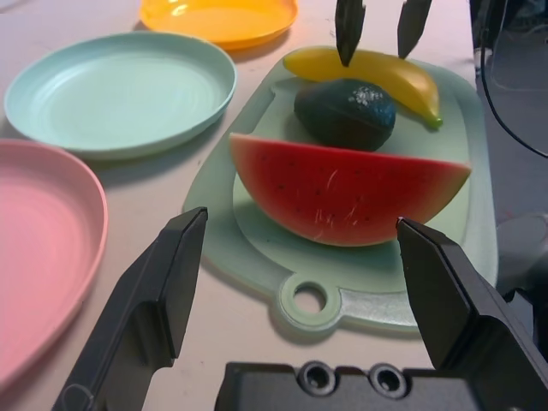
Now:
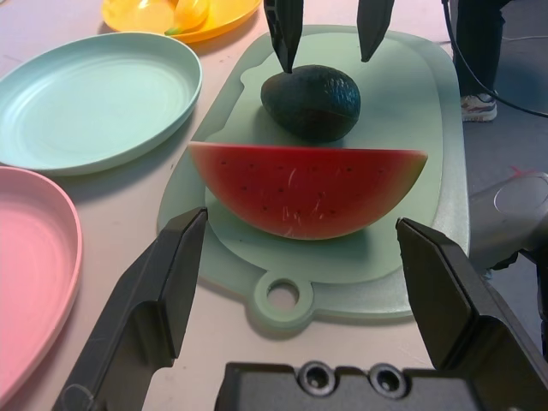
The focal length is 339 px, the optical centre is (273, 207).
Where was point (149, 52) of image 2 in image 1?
[182, 53]
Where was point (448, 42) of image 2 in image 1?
[473, 75]
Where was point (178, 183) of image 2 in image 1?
[205, 179]
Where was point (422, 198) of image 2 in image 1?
[450, 217]
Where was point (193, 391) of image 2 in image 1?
[210, 390]
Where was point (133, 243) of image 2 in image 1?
[155, 234]
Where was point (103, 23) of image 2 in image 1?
[139, 22]
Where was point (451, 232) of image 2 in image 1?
[479, 253]
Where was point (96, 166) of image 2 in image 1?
[125, 153]
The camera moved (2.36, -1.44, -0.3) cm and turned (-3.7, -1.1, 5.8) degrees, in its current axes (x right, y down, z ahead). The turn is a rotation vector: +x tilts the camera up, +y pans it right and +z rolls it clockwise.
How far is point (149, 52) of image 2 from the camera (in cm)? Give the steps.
Match in image 1: (182, 53)
Lens distortion: small
Corrected for the turn = (182, 53) rotated by (3.7, 1.1, -5.8) degrees = (170, 37)
Shift in x = 170 − 149 = 21 px
Pixels from centre = 170 − 273 = -103 px
Depth = (focal length × move right − pixels from centre × move ahead) ÷ shift = (339 × 2.36 − (-103) × (-0.3)) ÷ 21 = (800.04 − 30.9) ÷ 21 = 769.14 ÷ 21 = 36.6 cm
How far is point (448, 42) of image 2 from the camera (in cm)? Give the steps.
Match in image 1: (473, 75)
Lens distortion: small
Corrected for the turn = (473, 75) rotated by (3.7, 1.1, -5.8) degrees = (472, 26)
Shift in x = 472 − 448 = 24 px
Pixels from centre = 472 − 273 = 199 px
Depth = (focal length × move right − pixels from centre × move ahead) ÷ shift = (339 × 2.36 − 199 × (-0.3)) ÷ 24 = (800.04 − (-59.7)) ÷ 24 = 859.74 ÷ 24 = 35.8 cm
